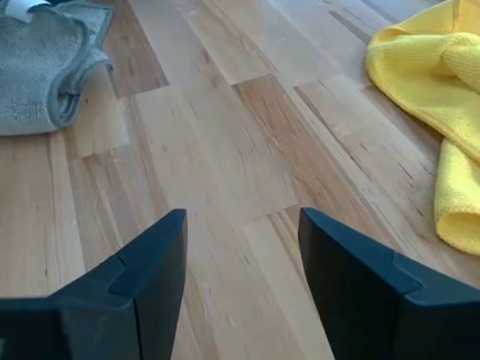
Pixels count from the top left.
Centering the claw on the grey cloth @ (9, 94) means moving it 152 millimetres to the left and 13 millimetres up.
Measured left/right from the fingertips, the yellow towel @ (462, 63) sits 167 millimetres to the right.
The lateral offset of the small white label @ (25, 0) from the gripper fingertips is 152 millimetres to the left.
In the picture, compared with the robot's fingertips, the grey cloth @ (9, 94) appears higher.
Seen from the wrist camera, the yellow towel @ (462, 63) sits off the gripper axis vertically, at 33 millimetres up.
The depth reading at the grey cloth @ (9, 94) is 248 millimetres.
